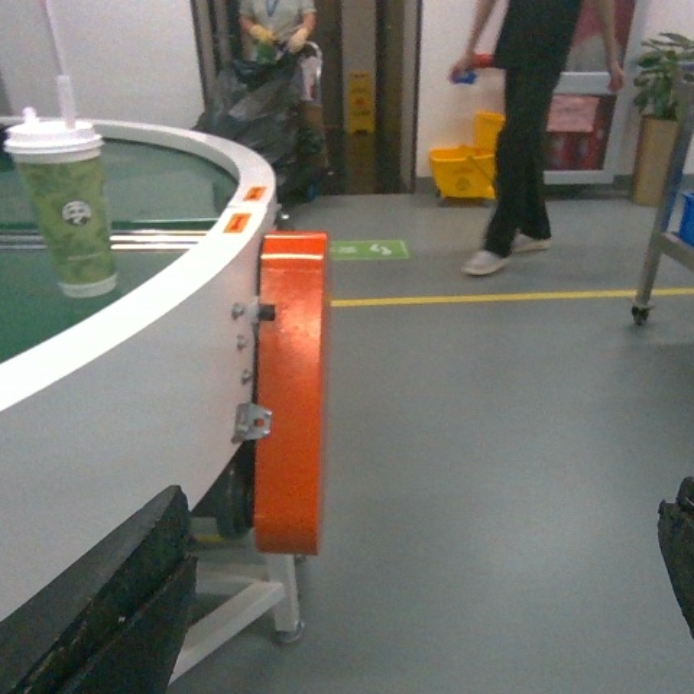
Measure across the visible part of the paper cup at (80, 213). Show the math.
Physical size ~ 18.9 cm
Edges: (42, 118), (111, 291)
Size in the image = sqrt((111 - 42)**2 + (291 - 118)**2) = 186 px
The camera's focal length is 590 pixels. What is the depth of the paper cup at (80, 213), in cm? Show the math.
Distance from the camera = focal length * physical size / size in the image = 590 * 18.9 / 186 = 60.0 cm
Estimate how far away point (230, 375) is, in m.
0.696
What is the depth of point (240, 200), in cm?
88.9
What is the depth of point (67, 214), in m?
0.601
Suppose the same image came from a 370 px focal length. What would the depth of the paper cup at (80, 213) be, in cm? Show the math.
Distance from the camera = focal length * physical size / size in the image = 370 * 18.9 / 186 = 37.6 cm
